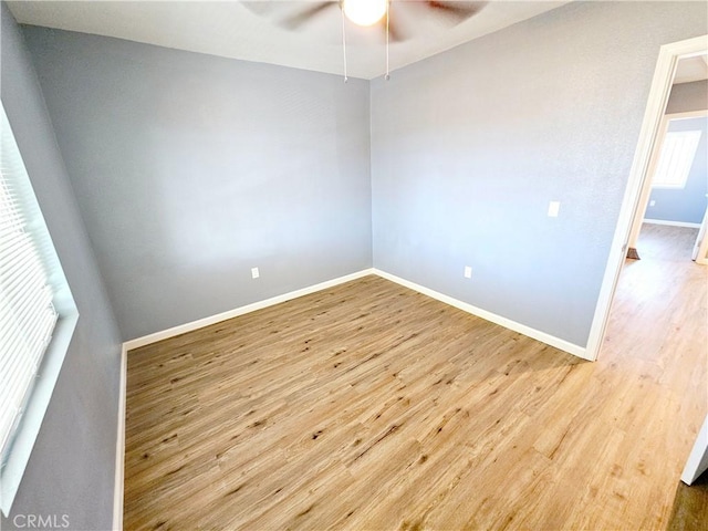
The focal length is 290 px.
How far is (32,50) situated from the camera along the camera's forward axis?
1.89m

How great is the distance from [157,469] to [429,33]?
3.40 meters

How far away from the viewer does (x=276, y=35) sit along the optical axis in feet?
7.20

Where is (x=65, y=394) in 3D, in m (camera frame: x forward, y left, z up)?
(1.08, 1.07, -0.48)

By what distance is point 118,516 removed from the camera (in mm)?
1311

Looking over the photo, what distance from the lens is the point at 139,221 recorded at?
2.46 m

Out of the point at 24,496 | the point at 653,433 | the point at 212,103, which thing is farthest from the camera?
the point at 212,103

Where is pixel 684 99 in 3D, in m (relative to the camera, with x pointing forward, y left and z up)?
(3.53, -4.00, 2.02)

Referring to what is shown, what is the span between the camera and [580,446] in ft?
5.25

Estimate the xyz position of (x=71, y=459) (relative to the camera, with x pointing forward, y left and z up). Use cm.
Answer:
(101, 98, -67)

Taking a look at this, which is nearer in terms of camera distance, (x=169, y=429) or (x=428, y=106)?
(x=169, y=429)

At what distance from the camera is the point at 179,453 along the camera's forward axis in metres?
1.65

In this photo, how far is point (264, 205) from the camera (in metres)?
3.05

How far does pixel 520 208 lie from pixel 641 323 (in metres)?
1.68

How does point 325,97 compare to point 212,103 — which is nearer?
point 212,103

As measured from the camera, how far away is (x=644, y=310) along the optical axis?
2.98 metres

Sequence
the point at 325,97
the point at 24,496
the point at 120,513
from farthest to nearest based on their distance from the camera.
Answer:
the point at 325,97, the point at 120,513, the point at 24,496

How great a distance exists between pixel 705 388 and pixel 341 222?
335cm

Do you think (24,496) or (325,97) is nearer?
(24,496)

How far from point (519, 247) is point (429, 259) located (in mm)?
1004

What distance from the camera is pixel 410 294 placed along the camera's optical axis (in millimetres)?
3506

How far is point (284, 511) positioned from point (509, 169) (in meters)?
2.77

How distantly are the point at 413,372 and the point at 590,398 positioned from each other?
44.9 inches
